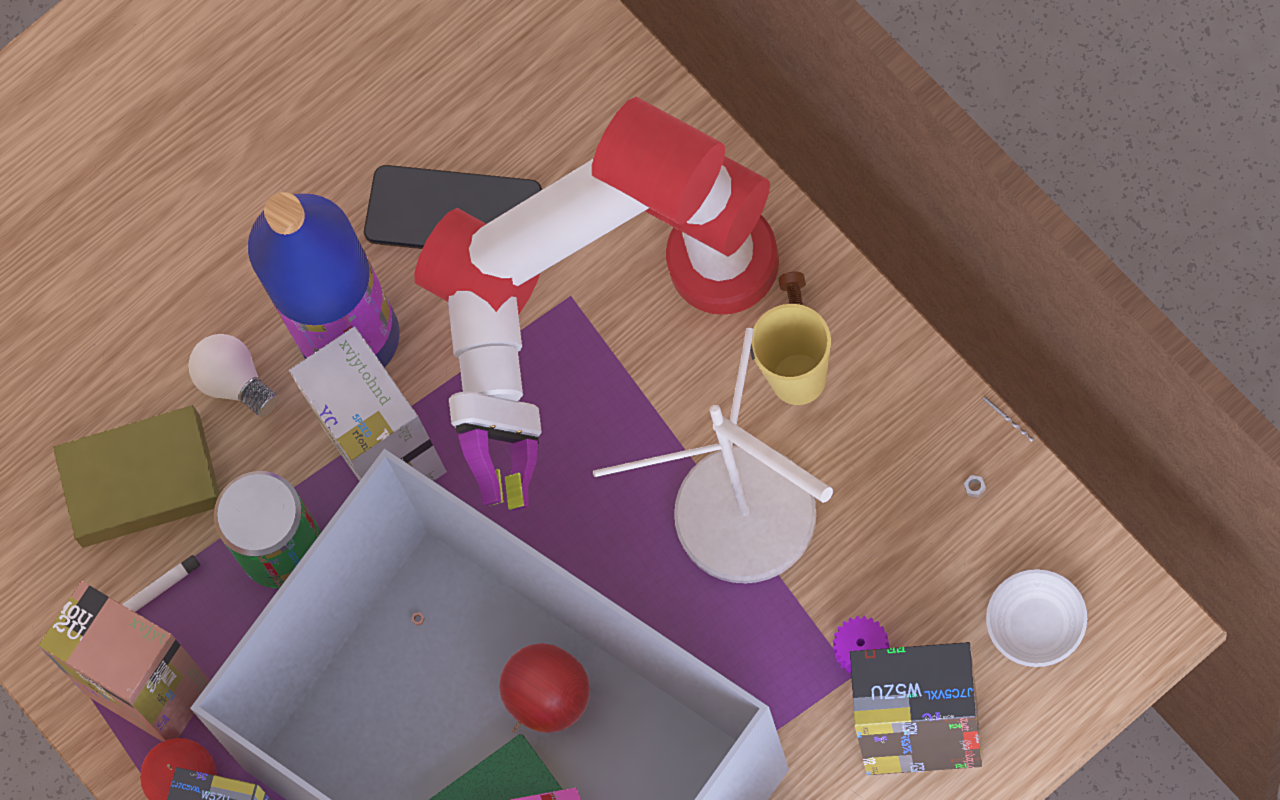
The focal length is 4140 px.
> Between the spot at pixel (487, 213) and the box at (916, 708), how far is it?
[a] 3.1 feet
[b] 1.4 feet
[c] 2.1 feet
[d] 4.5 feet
[c]
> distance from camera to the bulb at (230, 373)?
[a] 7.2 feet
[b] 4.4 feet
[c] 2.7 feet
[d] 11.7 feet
[d]
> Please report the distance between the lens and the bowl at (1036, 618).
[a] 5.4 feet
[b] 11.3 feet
[b]
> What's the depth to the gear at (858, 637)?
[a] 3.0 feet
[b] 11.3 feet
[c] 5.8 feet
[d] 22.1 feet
[b]
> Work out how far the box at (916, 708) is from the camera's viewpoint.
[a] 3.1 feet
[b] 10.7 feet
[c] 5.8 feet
[b]
